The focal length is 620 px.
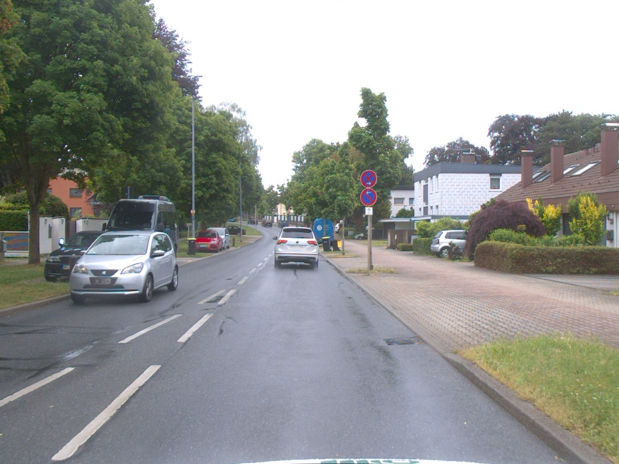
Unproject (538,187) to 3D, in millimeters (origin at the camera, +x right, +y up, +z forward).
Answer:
(13312, 2482, 35735)

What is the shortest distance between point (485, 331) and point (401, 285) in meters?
7.62

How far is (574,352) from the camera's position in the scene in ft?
21.7

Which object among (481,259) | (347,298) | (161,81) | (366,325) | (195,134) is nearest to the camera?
(366,325)

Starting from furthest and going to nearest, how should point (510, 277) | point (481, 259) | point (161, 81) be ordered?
point (481, 259) → point (161, 81) → point (510, 277)

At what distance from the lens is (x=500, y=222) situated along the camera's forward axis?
2913 cm

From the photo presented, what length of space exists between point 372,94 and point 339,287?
9538 mm

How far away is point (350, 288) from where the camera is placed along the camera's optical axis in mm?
16160

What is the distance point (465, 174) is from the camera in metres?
56.4

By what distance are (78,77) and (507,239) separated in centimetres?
1581

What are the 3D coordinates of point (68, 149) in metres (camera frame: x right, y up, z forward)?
(-9.05, 2.96, 23.94)

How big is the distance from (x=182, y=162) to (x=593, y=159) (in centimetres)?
2305

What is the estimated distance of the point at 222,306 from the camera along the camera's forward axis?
41.4 ft

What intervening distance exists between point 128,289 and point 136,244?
7.88ft

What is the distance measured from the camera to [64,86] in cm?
2318

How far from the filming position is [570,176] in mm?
32974

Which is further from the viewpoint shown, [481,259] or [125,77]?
[481,259]

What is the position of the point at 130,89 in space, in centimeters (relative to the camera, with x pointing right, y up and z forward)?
(-607, 463, 2150)

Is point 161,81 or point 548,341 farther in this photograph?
point 161,81

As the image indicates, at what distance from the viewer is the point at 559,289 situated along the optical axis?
1427 cm

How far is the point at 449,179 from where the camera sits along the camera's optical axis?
56.4 metres

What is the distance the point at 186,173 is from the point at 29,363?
37.5 meters

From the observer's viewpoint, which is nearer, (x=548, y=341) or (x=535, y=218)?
(x=548, y=341)
